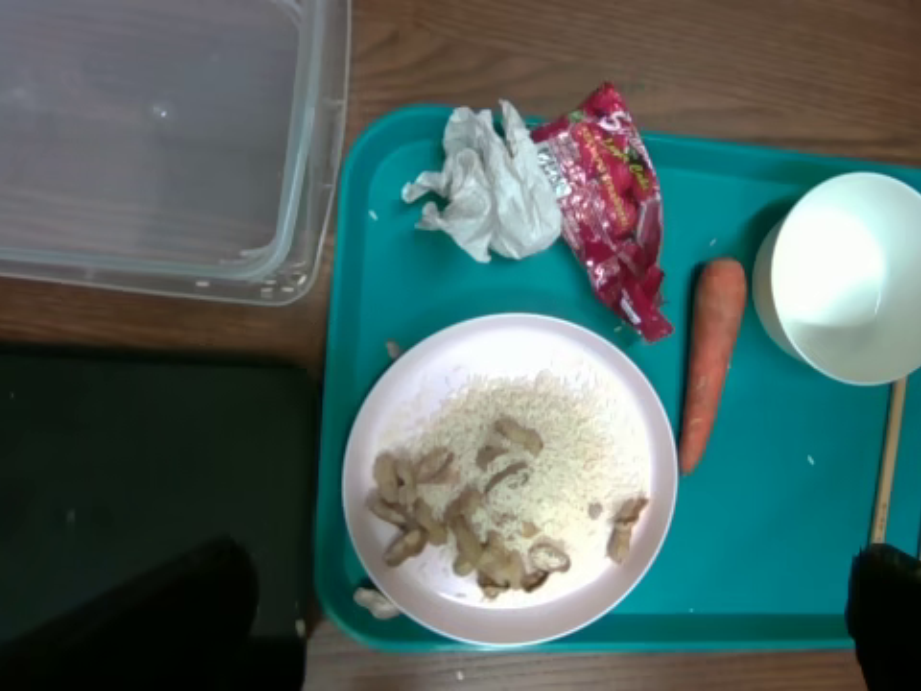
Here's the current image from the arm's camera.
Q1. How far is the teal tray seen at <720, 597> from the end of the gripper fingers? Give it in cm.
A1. 33.5 cm

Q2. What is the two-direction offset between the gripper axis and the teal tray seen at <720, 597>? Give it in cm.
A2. right 10.4 cm / down 23.9 cm

